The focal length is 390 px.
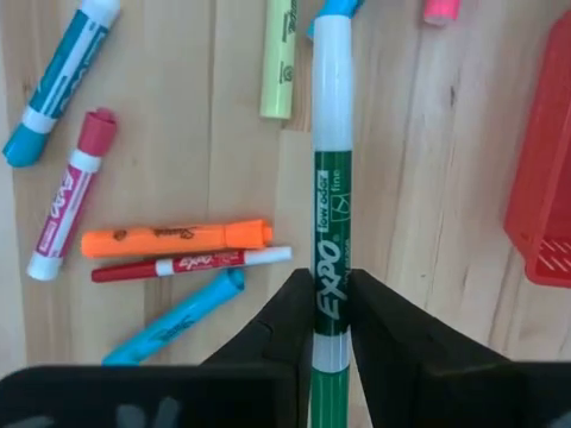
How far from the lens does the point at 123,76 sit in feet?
0.791

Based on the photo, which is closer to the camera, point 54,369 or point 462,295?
point 54,369

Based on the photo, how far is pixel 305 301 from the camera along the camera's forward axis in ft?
0.276

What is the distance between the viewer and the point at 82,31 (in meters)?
0.220

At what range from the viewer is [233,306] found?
0.882 feet

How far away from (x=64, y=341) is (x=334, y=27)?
294 mm

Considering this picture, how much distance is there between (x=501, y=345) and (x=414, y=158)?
14.5 centimetres

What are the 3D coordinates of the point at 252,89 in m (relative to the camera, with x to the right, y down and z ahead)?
(-0.020, -0.076, 0.238)

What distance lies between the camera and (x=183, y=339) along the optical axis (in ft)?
0.908

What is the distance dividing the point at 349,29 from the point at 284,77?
13.5cm

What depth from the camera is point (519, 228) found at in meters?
0.220

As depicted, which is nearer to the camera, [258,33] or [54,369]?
[54,369]

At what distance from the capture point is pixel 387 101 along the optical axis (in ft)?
0.769

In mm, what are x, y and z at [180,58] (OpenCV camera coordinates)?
(-64, -95, 237)

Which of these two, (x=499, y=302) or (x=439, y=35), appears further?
(x=499, y=302)

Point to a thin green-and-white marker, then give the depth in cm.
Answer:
(326, 178), 9.4 cm

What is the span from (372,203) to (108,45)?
0.627 ft

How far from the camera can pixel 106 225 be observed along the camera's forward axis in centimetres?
26.2
